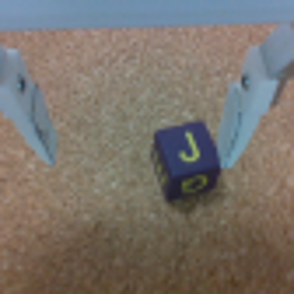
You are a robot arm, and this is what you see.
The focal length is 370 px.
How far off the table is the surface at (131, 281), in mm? About 0 mm.
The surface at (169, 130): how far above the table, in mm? About 35 mm.
